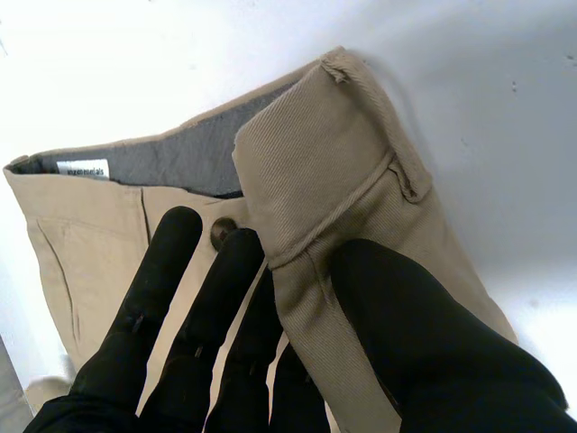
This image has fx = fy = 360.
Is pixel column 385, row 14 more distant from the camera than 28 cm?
no
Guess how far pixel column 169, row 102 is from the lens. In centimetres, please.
20.1
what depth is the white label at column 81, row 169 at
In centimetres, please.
26.3
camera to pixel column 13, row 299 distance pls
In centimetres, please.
48.6
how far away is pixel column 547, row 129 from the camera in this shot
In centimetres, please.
11.2
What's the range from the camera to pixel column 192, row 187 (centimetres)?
20.3
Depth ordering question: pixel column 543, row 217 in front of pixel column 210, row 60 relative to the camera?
yes
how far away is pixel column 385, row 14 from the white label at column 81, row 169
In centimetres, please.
23.6
